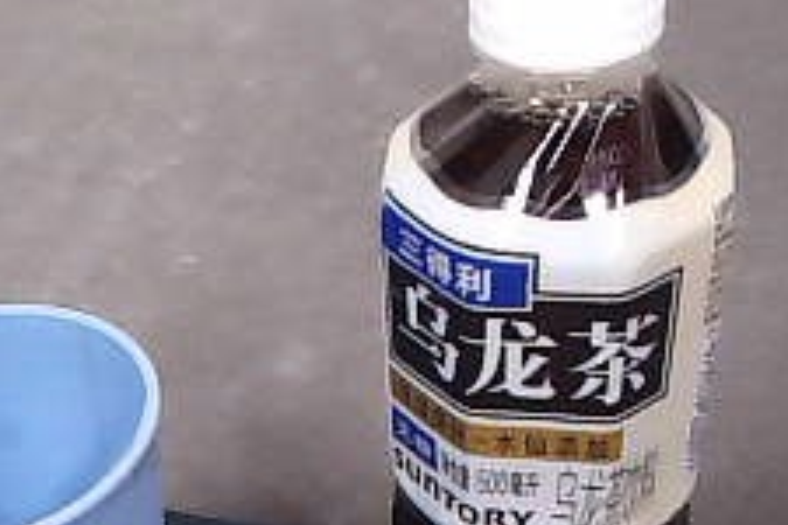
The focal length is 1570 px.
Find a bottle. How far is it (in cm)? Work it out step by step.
Location: (558, 201)
Edges: (390, 379), (702, 379)
Apparent span = 702 − 390 = 312 px
True span ≈ 5.5 cm
Distance from the camera = focal length × true span ÷ apparent span = 1570 × 5.5 ÷ 312 = 27.7 cm
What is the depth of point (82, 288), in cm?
55.4
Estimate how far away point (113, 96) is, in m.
0.648
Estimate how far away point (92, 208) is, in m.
0.589
